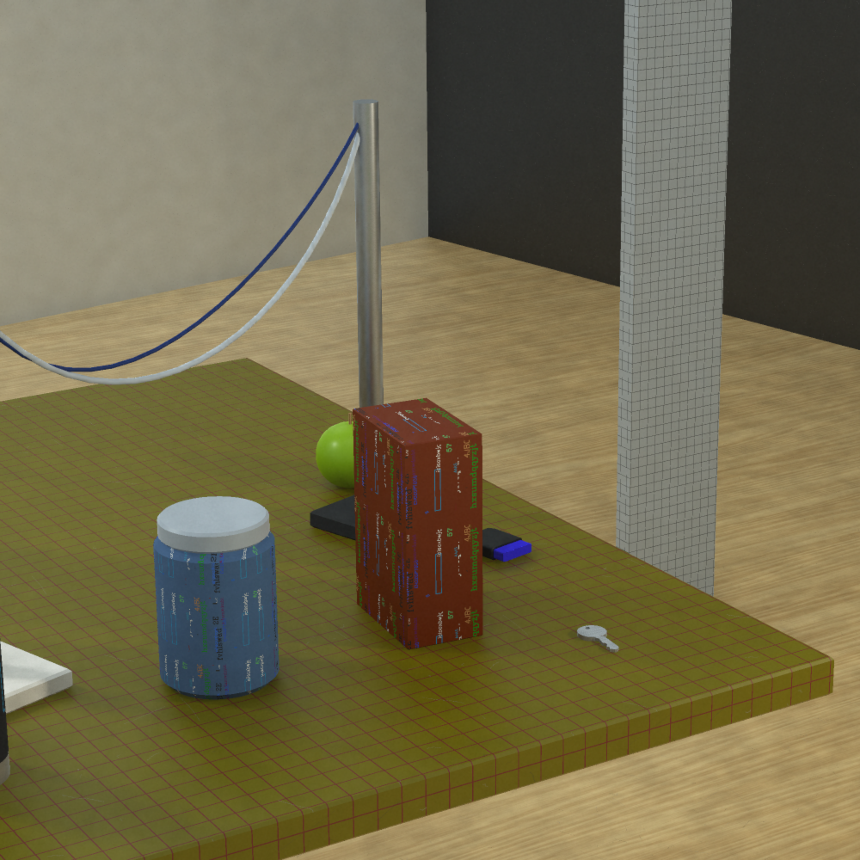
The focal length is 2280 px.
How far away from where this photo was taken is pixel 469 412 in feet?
14.230

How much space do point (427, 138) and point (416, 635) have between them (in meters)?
4.047

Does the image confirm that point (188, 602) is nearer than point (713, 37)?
Yes

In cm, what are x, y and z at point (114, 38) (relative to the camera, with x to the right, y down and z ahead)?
(-68.8, -85.5, 497.1)

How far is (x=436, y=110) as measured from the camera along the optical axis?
18.294ft

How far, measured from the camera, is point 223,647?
5.171 ft

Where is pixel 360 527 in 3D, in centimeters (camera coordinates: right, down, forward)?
(-5.2, 7.4, 172.4)

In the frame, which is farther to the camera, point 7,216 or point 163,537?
point 7,216

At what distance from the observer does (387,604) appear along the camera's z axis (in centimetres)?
169.6

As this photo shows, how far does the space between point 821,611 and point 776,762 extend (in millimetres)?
513

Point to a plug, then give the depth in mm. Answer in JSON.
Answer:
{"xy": [503, 545], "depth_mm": 1844}

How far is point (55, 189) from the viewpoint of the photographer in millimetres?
4962

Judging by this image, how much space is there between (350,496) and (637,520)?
1.429m

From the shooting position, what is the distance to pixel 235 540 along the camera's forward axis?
1.559 metres

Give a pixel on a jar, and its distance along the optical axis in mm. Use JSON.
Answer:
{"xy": [216, 598], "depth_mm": 1564}

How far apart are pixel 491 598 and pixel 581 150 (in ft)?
11.644

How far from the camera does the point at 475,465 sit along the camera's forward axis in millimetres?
1651

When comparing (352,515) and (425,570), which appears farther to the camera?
(352,515)

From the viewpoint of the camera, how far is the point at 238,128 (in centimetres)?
524.4
